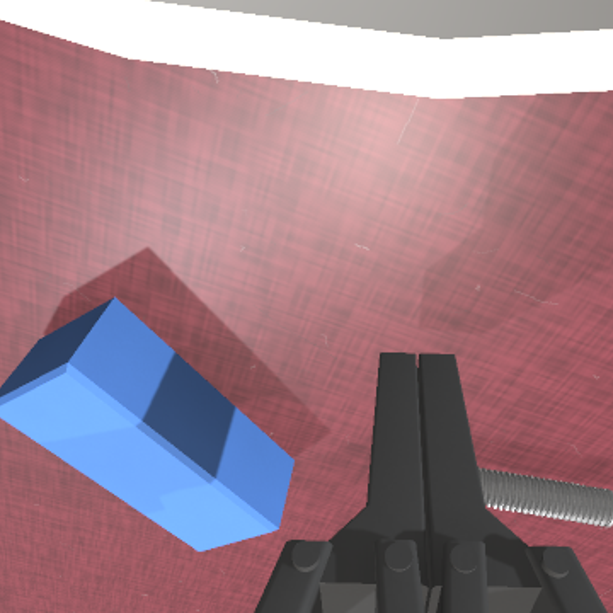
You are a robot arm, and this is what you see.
Input: How far do the fingertips need to slide left or right to match up with the block? Round it.
Output: 3 in to the left
Input: Relative to my gripper, is the bolt on the left or the right?
Output: right
Input: Where along the depth axis is the block, counting from the camera? Round it.
Output: roughly 6 in
